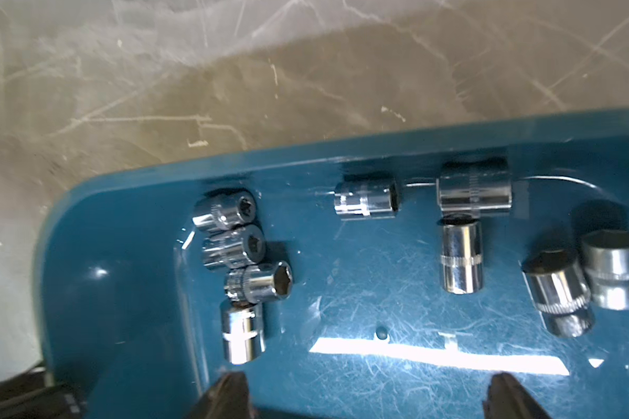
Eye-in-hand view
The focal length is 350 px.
Q: How far do you reckon the chrome socket at x=256, y=283 is from the short socket at x=609, y=248?
A: 14.2 cm
Q: Is the chrome socket at x=256, y=283 or is the short socket at x=609, y=248 the farther one from the camera?
A: The chrome socket
Q: For my lab report, what is the width of the chrome socket at x=256, y=283?
A: 1.7 cm
Q: How long is the chrome socket at x=256, y=283 in reality?
A: 3.2 cm
